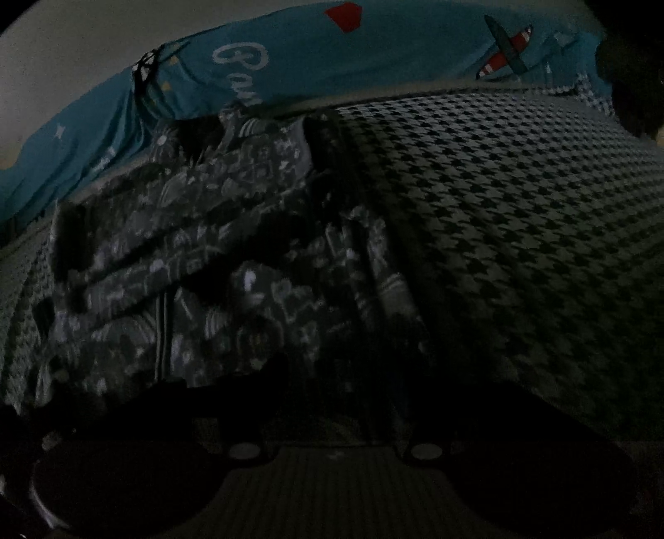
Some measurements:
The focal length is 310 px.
The scene depth at the point at (577, 341) is 16.7 cm.
Weighing the point at (415, 181) against the point at (400, 95) for camera distance, the nearer is the point at (415, 181).
The camera is separated from the point at (481, 256) by 22.0 cm.
When the point at (554, 222) and the point at (374, 298) are compared by camera distance, the farther is the point at (554, 222).
